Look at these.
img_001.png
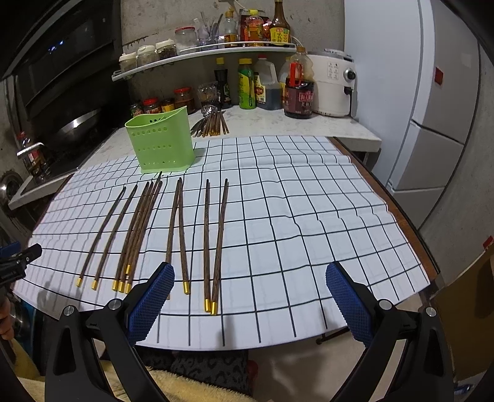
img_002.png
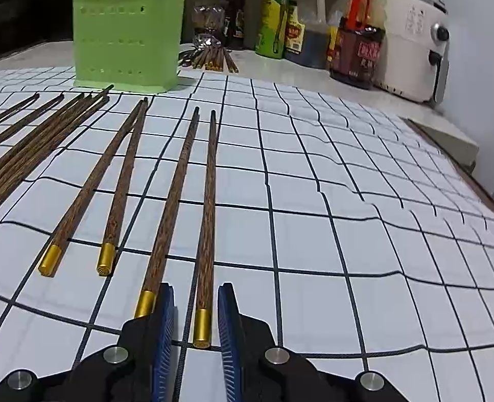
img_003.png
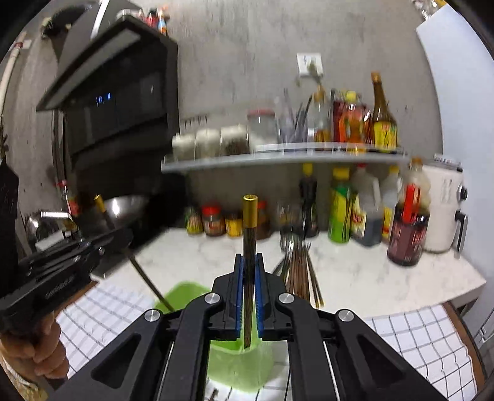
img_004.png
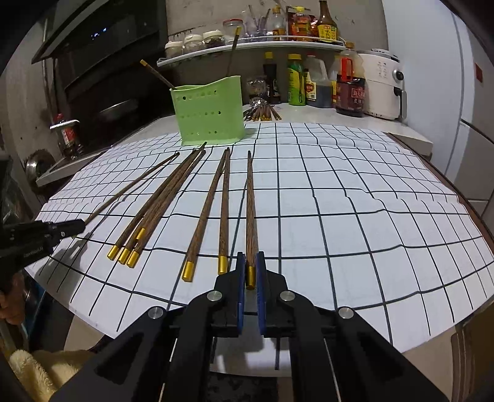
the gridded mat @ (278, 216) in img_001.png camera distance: 30 centimeters
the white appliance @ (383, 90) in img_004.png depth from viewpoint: 49 centimeters
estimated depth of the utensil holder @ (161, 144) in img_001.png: 37 centimeters
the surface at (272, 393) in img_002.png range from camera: 6 centimeters
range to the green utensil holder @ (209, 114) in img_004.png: 33 centimeters
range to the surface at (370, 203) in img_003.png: 52 centimeters
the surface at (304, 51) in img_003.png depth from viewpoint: 52 centimeters
